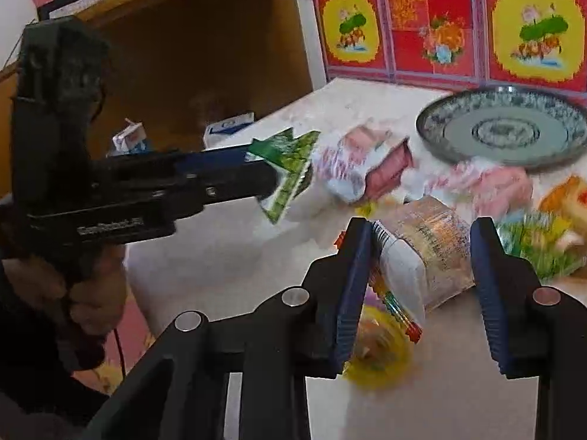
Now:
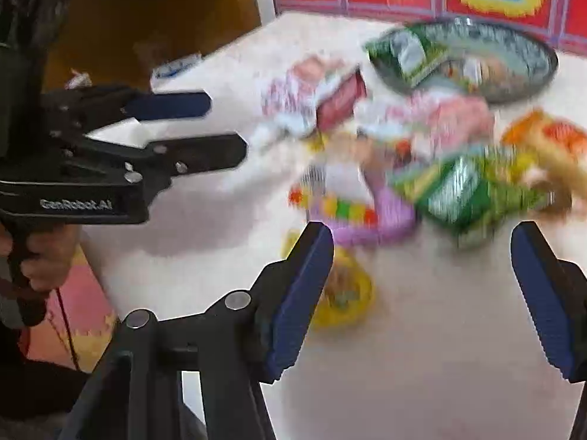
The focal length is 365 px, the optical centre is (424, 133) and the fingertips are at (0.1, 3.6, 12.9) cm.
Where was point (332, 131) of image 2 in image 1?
[380, 199]
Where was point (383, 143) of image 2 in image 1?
[427, 211]
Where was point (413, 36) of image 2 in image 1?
[458, 105]
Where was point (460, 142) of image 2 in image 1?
[500, 210]
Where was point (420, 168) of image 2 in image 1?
[460, 235]
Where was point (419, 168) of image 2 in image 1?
[459, 235]
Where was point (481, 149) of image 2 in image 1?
[520, 216]
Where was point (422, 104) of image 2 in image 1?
[466, 173]
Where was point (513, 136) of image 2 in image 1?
[551, 203]
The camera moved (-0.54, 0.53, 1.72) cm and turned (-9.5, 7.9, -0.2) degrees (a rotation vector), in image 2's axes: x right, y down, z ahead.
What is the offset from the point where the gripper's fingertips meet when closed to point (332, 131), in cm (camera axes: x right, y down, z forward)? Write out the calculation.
Same point in image 1: (380, 199)
Lens distortion: small
With the camera's turn undone = (380, 199) rotated by (9.5, -7.9, 0.2) degrees = (329, 138)
Disparity in y = 138 - 131 = 7 px, too small to triangulate
Estimated depth ≈ 26.0 cm
Right of the camera ≈ -6.7 cm
Down from the camera ≈ -0.1 cm
Offset = (right, down, depth) - fingertips = (-6.7, -0.1, 26.0) - (0.1, 3.6, 12.9) = (-6.8, -3.7, 13.1) cm
Is that point where the fingertips would close? no
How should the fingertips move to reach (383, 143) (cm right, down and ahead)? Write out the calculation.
Same point in image 1: (427, 211)
Lens distortion: small
With the camera's turn undone = (427, 211) rotated by (9.5, -7.9, 0.2) degrees = (377, 150)
Disparity in y = 150 - 143 = 7 px, too small to triangulate
Estimated depth ≈ 19.6 cm
Right of the camera = (x - centre x) · depth / focal length = (383 - 424) · 19.6 / 365 = -2.2 cm
Down from the camera = (y - centre y) · depth / focal length = (143 - 133) · 19.6 / 365 = 0.5 cm
Offset = (right, down, depth) - fingertips = (-2.2, 0.5, 19.6) - (0.1, 3.6, 12.9) = (-2.3, -3.1, 6.7) cm
Is that point where the fingertips would close? no
